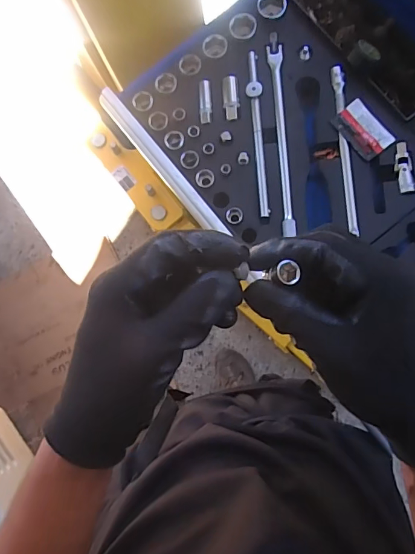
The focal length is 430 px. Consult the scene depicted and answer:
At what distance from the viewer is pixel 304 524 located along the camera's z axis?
337mm

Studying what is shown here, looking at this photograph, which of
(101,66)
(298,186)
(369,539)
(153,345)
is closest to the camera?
(153,345)

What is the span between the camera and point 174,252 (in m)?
0.255

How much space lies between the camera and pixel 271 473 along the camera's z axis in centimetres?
36.8

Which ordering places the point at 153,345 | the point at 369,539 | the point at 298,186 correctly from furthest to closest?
the point at 298,186, the point at 369,539, the point at 153,345

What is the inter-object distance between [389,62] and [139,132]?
37.8 cm

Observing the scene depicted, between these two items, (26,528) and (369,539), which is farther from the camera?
(369,539)

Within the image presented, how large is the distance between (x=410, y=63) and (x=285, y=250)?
50.7cm

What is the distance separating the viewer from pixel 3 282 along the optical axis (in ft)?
5.187

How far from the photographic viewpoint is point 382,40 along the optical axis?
0.613 m

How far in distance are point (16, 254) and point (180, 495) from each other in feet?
4.743

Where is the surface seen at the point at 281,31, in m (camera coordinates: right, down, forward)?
(0.108, -0.358, 0.622)

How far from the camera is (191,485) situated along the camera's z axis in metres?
0.357

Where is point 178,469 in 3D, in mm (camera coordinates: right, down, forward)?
(-26, 171, 380)

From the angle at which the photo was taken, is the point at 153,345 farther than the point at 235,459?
No

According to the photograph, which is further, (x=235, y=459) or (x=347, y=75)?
(x=347, y=75)

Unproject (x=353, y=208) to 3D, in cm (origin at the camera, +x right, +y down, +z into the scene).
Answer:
(20.0, -9.4, 58.2)

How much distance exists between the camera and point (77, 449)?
26.1 cm

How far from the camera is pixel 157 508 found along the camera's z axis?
34.9 centimetres

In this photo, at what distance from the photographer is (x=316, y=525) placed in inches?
13.39

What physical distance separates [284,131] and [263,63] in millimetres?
110

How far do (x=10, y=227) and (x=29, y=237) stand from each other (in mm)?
95

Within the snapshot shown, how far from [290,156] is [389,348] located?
1.323ft
